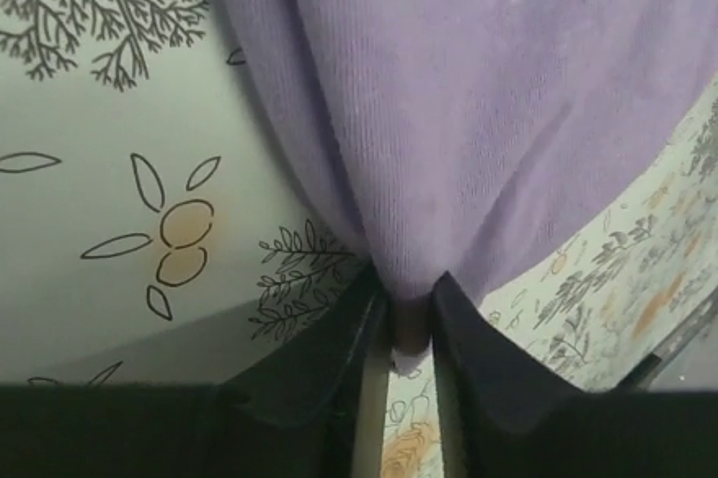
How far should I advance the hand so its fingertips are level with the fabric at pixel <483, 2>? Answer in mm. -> 25
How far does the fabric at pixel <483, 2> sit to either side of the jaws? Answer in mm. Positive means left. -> -15
